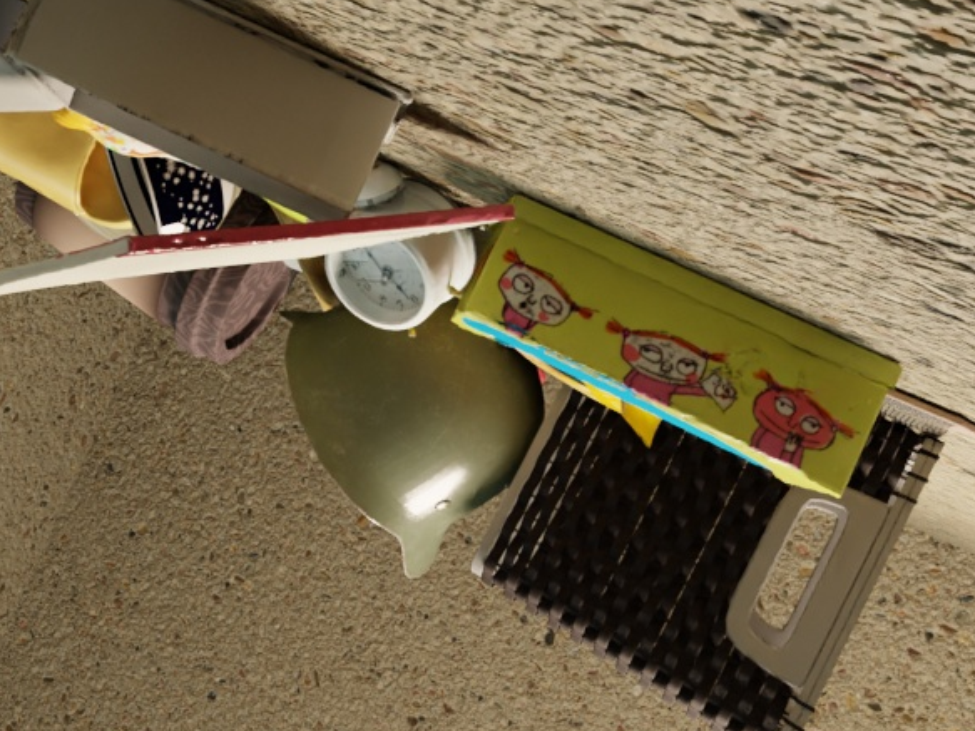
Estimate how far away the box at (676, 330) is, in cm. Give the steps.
Edges: (486, 256), (869, 435)
Real span ≈ 23.0 cm
Span in pixels = √((869 − 486)² + (435 − 256)²) = 423 px
Focal length ≈ 1530 px
Distance = focal length × real span ÷ span in pixels = 1530 × 23.0 ÷ 423 = 83.2 cm
